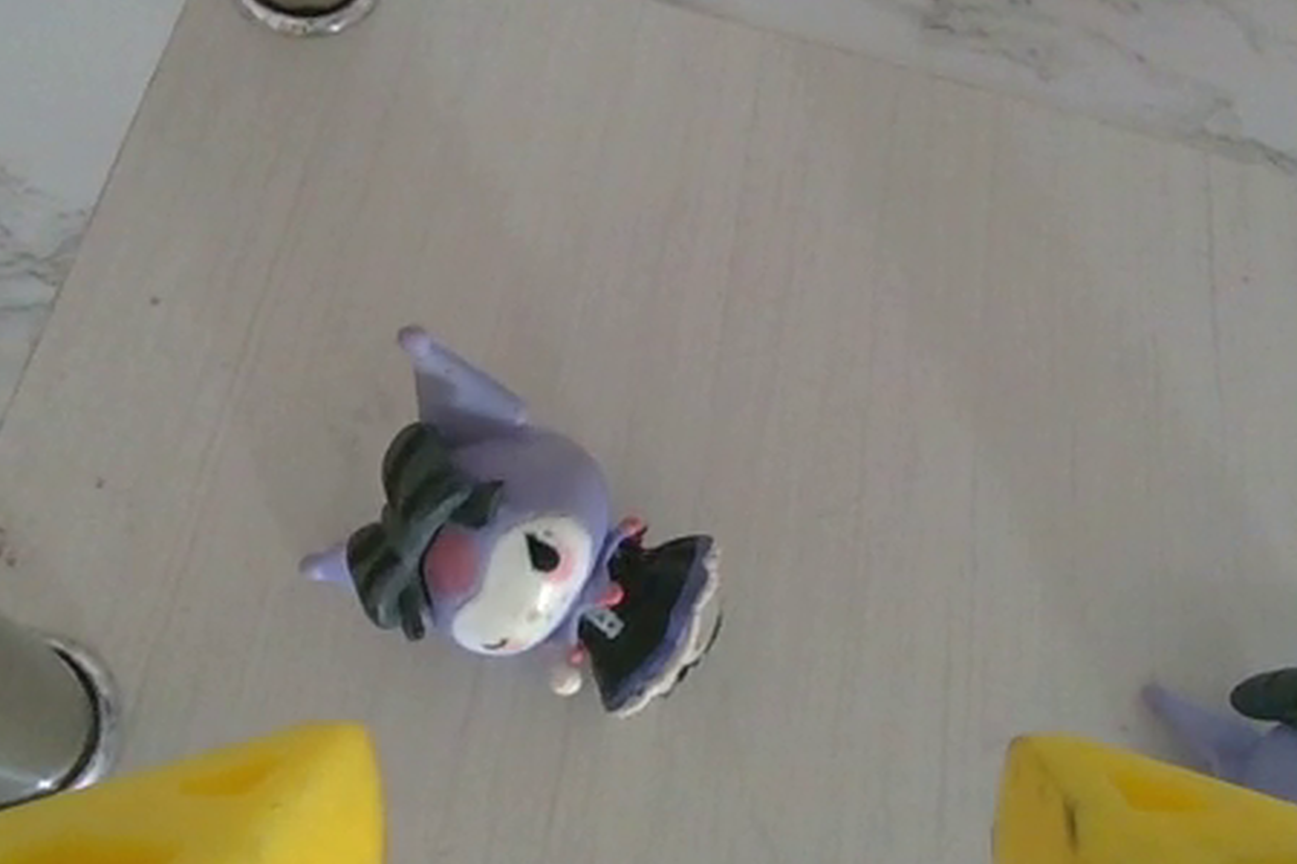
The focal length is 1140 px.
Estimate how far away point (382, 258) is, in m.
0.22
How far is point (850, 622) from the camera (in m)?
0.21
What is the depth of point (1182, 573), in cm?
22.8
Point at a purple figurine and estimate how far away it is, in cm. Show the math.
Position in the image: (492, 550)
Endpoints: (382, 465), (687, 675)
Size in the image = √((687 - 382)² + (675 - 465)²) = 370 px
Physical size ≈ 5.9 cm
Distance = focal length × physical size / size in the image = 1140 × 5.9 / 370 = 18.2 cm
